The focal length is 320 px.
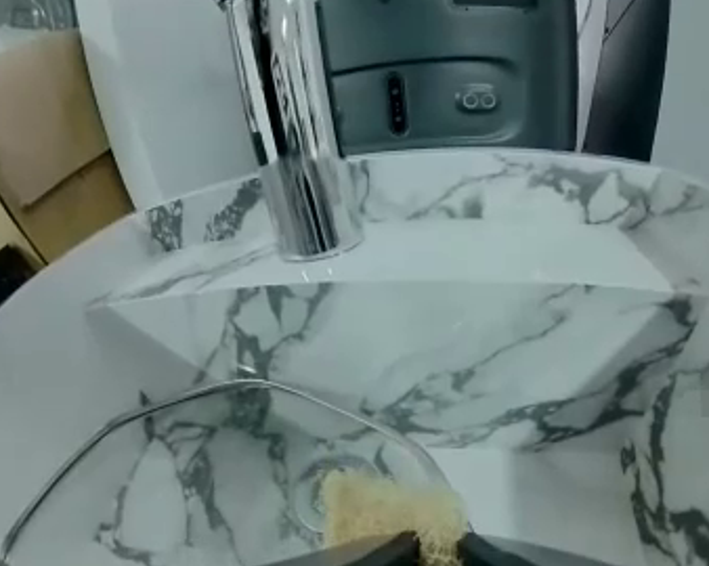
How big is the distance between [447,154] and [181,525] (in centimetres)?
29.5

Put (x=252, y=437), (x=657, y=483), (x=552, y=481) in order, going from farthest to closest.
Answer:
(x=252, y=437) > (x=552, y=481) > (x=657, y=483)

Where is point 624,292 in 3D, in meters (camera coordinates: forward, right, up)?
(0.103, 0.109, 0.003)

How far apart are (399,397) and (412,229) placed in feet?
0.32

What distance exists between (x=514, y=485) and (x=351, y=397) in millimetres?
117

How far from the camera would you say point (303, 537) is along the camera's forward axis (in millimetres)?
154

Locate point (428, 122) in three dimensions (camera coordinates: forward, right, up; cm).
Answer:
(46.5, 9.9, 24.1)

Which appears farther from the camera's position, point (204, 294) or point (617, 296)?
point (204, 294)

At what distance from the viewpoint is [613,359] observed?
117 millimetres

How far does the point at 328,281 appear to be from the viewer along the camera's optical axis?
0.15 metres

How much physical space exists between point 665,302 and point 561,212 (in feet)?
0.28

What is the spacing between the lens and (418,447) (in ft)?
0.62

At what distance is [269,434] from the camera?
0.771 feet

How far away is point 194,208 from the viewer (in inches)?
9.83

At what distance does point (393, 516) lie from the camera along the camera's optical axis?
0.09 meters

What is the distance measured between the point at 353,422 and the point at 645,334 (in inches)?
7.05

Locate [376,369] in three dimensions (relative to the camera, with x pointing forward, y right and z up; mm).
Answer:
(167, 11, -46)

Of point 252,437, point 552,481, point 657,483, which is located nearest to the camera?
point 657,483

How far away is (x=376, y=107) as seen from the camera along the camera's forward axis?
0.48m

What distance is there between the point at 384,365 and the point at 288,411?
9.2cm

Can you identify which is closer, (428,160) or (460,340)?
(460,340)

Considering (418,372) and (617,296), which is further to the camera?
(418,372)

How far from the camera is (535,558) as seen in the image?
0.178 ft
